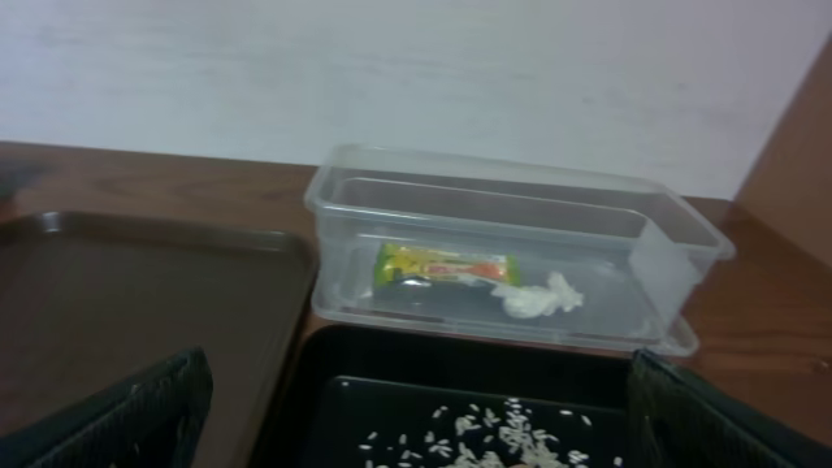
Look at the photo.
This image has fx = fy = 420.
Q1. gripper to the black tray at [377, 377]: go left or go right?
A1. Left.

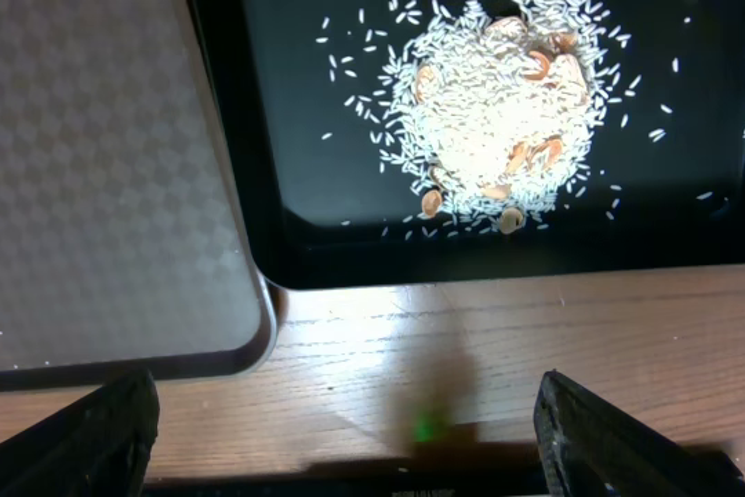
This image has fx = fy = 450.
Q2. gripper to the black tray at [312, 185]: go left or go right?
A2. Left.

